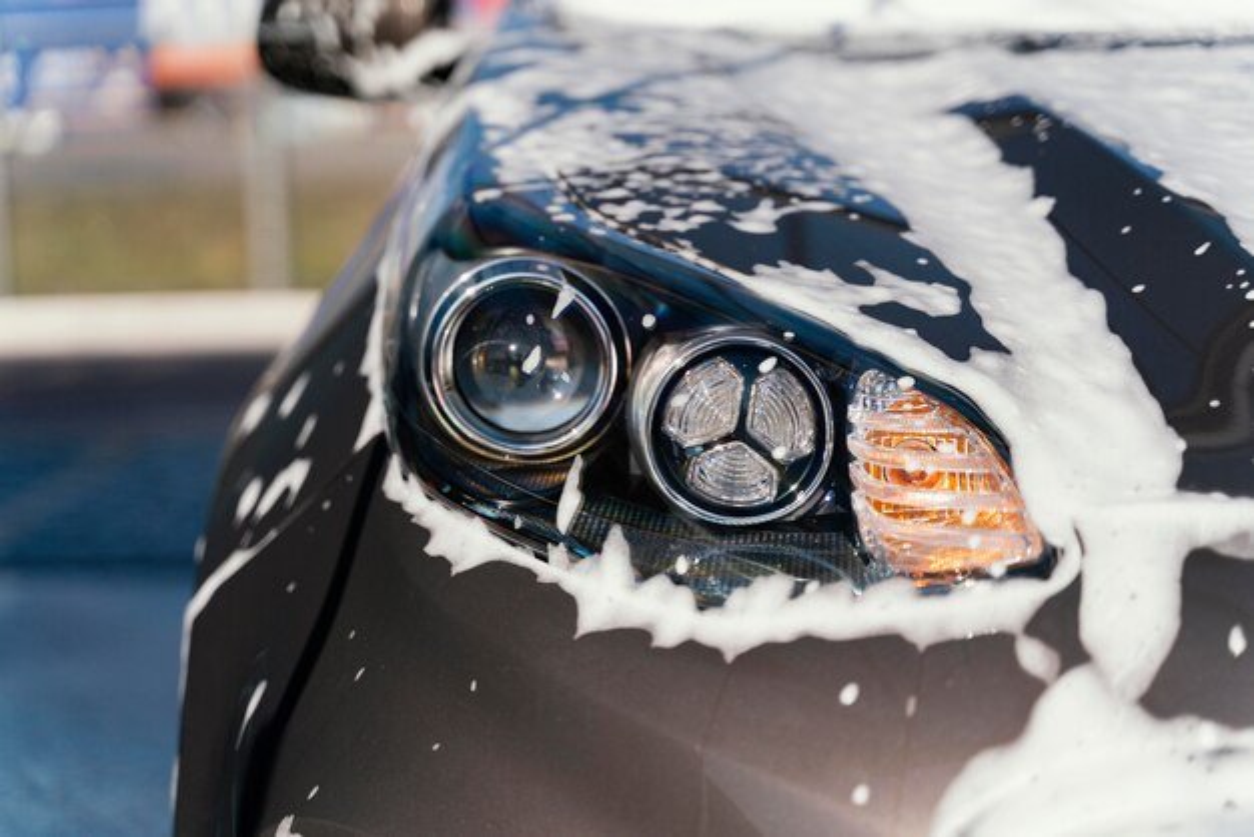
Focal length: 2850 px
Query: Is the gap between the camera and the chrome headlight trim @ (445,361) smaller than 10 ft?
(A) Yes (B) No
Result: (A) Yes
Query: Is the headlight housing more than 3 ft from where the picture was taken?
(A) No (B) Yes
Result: (B) Yes
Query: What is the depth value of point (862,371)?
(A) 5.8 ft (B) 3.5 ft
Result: (A) 5.8 ft
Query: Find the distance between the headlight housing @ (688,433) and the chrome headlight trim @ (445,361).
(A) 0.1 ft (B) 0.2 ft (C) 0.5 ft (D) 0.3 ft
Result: (C) 0.5 ft
